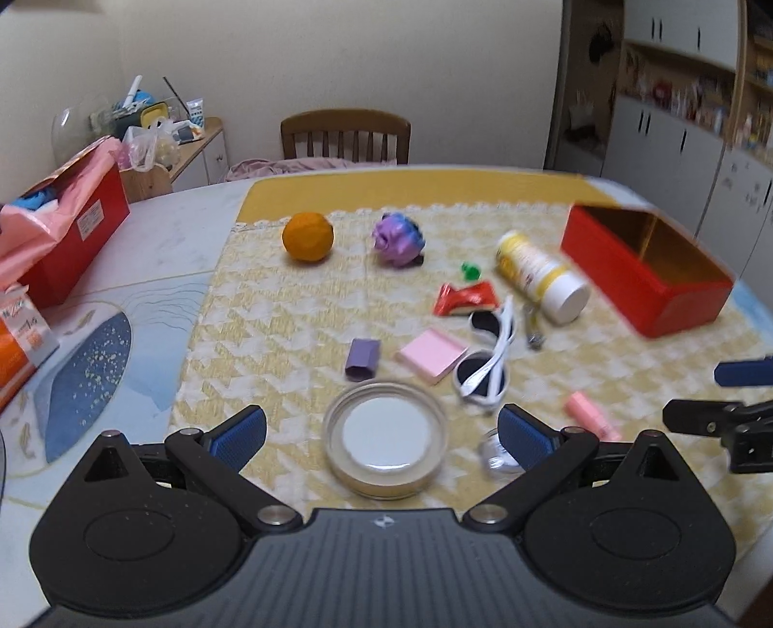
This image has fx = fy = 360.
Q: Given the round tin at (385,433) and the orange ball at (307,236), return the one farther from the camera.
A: orange ball
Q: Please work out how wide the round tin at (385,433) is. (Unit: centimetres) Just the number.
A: 7.4
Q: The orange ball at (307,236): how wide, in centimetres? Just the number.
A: 5.4
